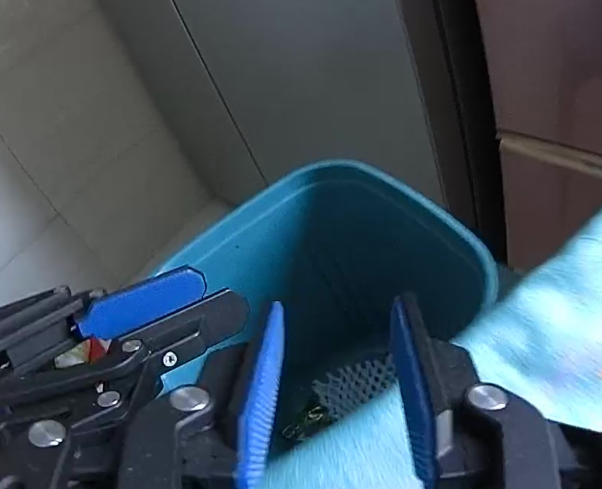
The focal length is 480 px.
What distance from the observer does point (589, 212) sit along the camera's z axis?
24.01 inches

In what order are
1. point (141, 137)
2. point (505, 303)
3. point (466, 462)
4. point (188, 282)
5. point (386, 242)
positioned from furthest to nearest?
point (141, 137) → point (386, 242) → point (188, 282) → point (505, 303) → point (466, 462)

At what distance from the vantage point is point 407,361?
0.10 metres

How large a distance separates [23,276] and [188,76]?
754 millimetres

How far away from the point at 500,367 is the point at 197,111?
1079 millimetres

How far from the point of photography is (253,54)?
2.492ft

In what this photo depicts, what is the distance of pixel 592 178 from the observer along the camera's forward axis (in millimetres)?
564

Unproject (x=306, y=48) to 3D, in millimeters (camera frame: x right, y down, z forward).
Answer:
(5, -287, 656)

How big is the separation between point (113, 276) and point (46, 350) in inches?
52.37

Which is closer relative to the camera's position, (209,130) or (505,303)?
(505,303)

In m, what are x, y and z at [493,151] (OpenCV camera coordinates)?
(0.310, -0.146, 0.710)

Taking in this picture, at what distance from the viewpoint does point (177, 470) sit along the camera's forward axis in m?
0.07

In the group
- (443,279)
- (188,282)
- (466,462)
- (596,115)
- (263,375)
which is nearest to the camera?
(466,462)

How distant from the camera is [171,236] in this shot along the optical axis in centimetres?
148.6

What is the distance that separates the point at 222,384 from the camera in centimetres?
9.2

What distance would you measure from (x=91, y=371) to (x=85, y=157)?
4.045ft

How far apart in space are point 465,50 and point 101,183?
41.94 inches

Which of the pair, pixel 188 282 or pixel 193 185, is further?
pixel 193 185

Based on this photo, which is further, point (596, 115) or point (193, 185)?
point (193, 185)

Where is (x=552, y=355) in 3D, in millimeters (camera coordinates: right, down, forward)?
(85, 40, 143)

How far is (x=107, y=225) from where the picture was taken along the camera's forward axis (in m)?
1.33

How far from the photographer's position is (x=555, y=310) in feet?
0.50

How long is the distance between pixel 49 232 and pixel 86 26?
57.7 centimetres
